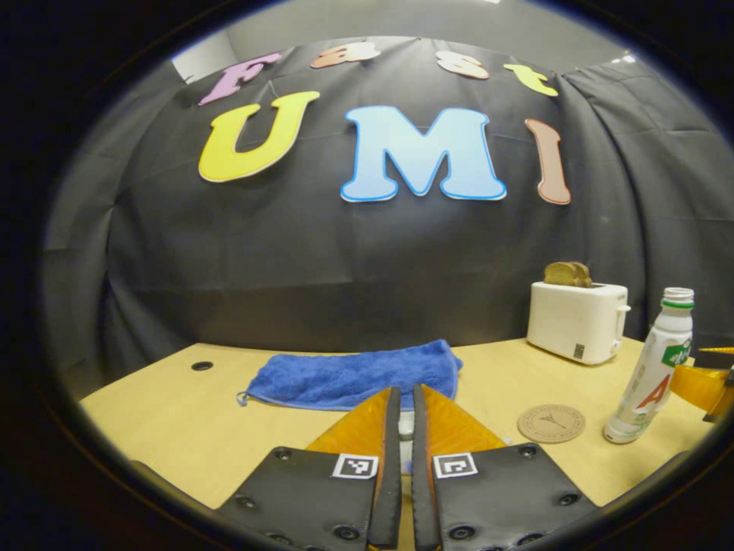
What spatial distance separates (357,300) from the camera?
1.748ft

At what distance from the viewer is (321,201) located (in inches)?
20.72

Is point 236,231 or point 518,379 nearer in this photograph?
point 518,379

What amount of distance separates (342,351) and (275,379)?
0.225 metres

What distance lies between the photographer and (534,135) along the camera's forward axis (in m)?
0.455

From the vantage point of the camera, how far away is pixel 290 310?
54.7cm

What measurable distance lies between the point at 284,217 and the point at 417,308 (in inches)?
15.29

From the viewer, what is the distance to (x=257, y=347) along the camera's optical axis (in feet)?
1.861

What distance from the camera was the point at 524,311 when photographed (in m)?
0.506

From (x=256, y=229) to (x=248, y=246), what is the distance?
0.049m

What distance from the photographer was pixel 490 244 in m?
0.498

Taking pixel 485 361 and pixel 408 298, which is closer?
pixel 485 361

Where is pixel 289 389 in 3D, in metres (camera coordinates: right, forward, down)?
(-0.128, 0.327, 0.199)

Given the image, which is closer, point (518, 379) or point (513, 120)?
point (518, 379)

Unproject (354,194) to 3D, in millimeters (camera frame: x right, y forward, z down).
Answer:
(-33, 518, -205)

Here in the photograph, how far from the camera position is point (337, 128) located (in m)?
0.518

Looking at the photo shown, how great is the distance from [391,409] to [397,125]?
2.127 feet
